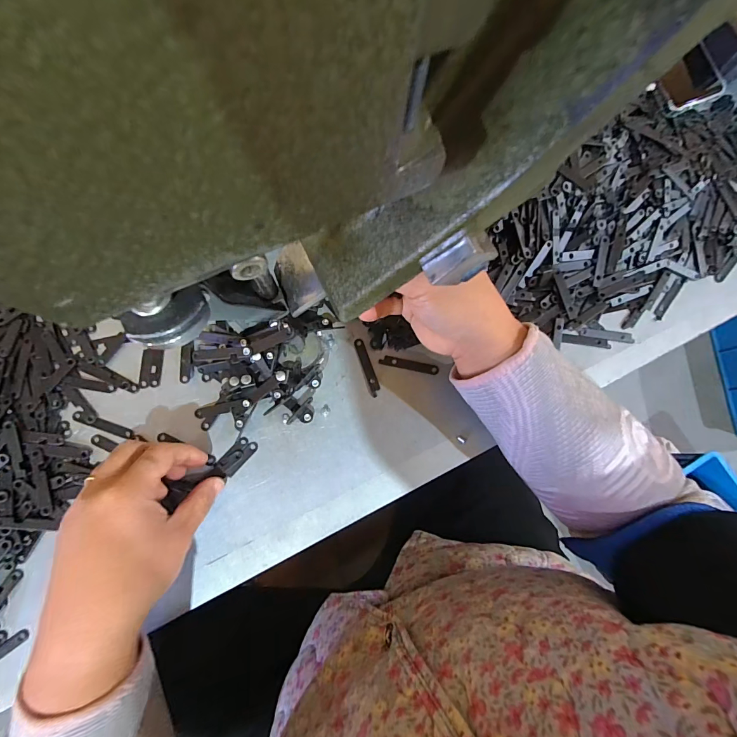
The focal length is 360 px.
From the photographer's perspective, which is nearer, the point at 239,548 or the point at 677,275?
the point at 239,548

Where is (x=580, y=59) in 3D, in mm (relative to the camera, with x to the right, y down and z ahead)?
(49, -72, 83)

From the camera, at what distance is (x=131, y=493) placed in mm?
221

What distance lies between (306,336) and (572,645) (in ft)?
0.883

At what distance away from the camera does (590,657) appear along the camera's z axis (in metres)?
0.190

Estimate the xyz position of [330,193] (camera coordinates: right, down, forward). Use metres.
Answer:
(-0.008, -0.038, 0.078)

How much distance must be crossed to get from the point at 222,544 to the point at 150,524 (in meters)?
0.083

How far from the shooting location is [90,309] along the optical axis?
7.5 cm

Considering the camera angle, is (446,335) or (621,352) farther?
(621,352)

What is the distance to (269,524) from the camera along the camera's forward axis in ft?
0.968

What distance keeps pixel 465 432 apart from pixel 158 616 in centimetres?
27.5

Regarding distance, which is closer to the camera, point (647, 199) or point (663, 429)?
point (647, 199)

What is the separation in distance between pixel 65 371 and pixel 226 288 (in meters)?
0.221

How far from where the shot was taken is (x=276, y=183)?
6.8 cm

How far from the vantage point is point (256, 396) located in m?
0.300

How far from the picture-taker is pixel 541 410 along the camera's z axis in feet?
0.822

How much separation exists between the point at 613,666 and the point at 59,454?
1.301ft

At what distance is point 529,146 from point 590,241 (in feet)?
1.008

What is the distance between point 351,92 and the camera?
57 mm

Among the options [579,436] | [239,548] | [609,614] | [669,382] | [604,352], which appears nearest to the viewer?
[609,614]

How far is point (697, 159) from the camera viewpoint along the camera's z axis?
1.251 feet

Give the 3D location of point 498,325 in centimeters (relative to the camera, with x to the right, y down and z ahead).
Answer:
(8.7, -2.9, 24.2)

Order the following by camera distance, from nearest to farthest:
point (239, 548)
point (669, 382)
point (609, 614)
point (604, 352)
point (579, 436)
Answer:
point (609, 614)
point (579, 436)
point (239, 548)
point (604, 352)
point (669, 382)
